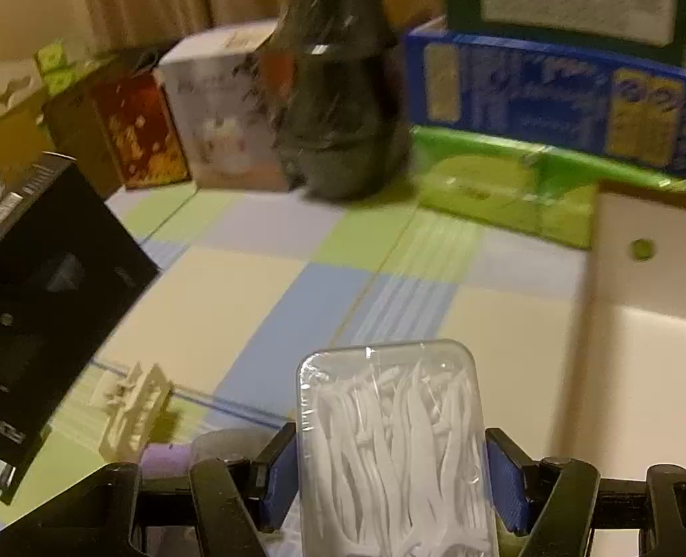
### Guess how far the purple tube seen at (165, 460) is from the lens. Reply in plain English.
The camera is 32.2 cm from the purple tube seen at (165, 460).

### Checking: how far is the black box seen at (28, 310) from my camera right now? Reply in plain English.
It's 18.1 cm away.

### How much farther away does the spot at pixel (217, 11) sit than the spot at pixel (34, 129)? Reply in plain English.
I'd say 37.9 cm.

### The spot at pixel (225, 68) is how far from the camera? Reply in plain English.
The camera is 48.7 cm from the spot at pixel (225, 68).

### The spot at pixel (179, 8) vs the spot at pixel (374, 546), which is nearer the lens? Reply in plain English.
the spot at pixel (374, 546)

